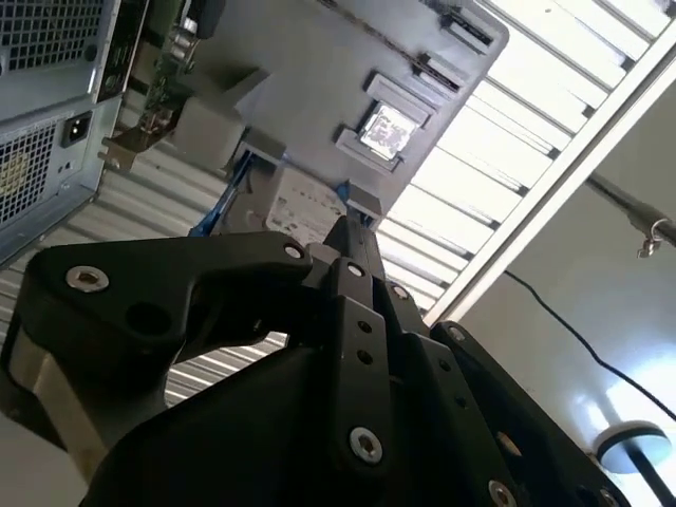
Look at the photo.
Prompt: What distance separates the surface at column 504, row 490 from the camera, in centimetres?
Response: ~6.4cm

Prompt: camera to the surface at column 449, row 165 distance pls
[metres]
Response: ~0.363m

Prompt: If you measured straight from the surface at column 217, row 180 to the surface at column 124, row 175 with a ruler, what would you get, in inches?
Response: ~3.3in

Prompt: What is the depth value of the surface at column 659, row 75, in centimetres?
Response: ~32.1cm

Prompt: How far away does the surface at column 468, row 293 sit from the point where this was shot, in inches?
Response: ~17.0in

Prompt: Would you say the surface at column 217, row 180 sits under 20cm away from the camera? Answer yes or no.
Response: no

